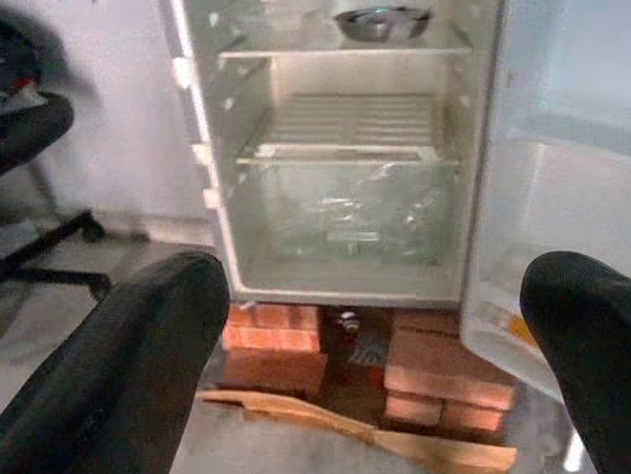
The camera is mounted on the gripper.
which farther the metal bowl near (380, 22) or the point at (299, 339) - The point at (299, 339)
camera range to the point at (86, 336) - 6.9 centimeters
measured distance the point at (86, 336) to the metal bowl near (380, 22) - 76.8 centimeters
excess range of the point at (551, 441) relative to the point at (183, 420) - 81.2 centimeters
estimated depth of the point at (84, 328) - 7.2 centimeters
